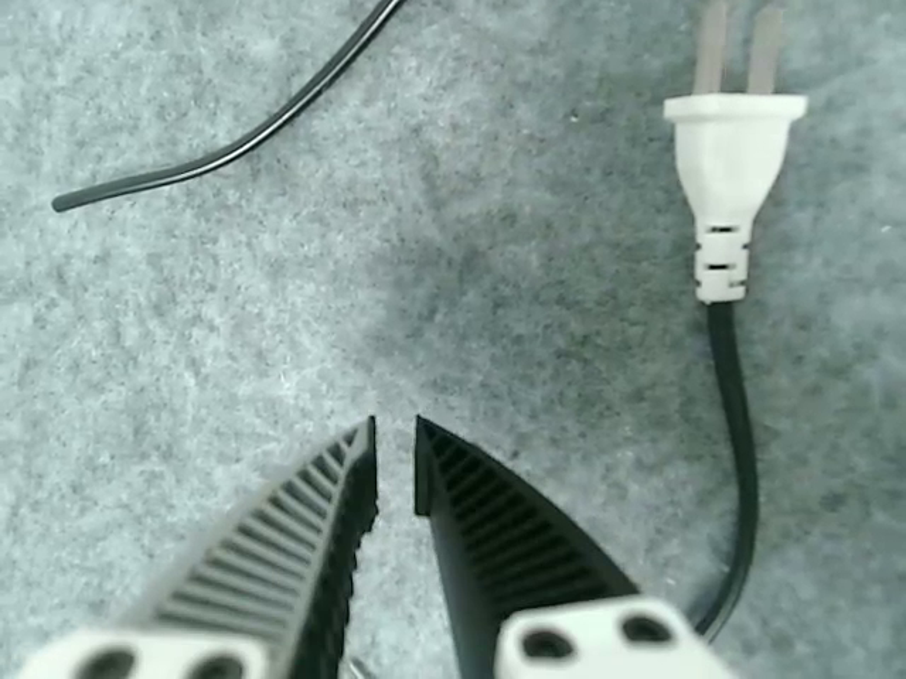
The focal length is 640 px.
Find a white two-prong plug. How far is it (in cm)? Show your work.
Position in the image: (731, 135)
Edge pixels: (676, 134), (781, 168)
Size in the image = √((781 − 676)² + (168 − 134)²) = 110 px
Physical size ≈ 2.0 cm
Distance from the camera = focal length × physical size ÷ size in the image = 640 × 2.0 ÷ 110 = 11.6 cm
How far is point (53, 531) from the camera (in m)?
0.186
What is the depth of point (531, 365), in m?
0.142
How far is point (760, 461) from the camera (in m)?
0.130
